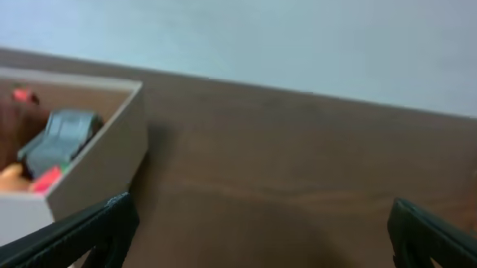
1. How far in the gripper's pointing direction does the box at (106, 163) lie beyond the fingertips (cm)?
Estimated 13.3 centimeters.
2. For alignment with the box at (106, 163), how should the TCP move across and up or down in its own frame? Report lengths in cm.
It's 14.3 centimeters to the left and 6.7 centimeters down.
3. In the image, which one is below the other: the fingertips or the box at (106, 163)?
In the image, the fingertips are below the box at (106, 163).
